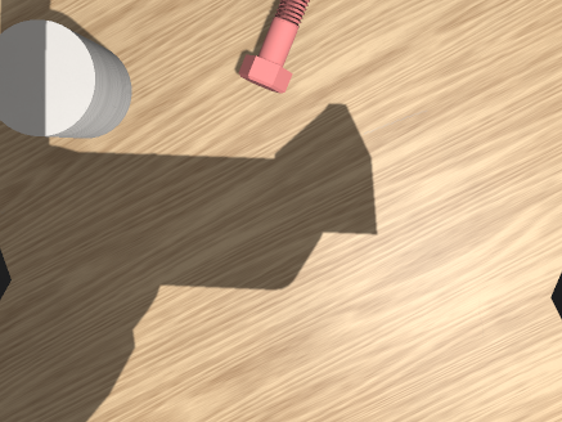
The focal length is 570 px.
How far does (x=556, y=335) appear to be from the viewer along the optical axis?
0.258 meters

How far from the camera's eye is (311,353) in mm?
263

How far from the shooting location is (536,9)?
0.243 meters

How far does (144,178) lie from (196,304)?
6.2 centimetres

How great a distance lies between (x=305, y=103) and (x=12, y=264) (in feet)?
0.505

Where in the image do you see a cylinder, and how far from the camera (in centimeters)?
[54,82], 20.6 centimeters

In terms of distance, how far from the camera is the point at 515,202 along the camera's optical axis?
9.94 inches

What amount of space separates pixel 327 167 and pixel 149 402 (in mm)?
136

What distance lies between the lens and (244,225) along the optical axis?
257 mm

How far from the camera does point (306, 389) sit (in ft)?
0.868

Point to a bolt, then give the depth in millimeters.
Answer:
(282,31), 232 millimeters

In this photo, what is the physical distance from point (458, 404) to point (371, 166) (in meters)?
0.115

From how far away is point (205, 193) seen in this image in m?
0.256

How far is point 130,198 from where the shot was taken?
25.7cm

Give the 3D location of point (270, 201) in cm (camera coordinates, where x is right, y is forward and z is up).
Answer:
(-0.5, 25.5, 0.4)

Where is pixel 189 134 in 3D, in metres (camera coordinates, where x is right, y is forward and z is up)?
(-0.041, 0.253, 0.034)
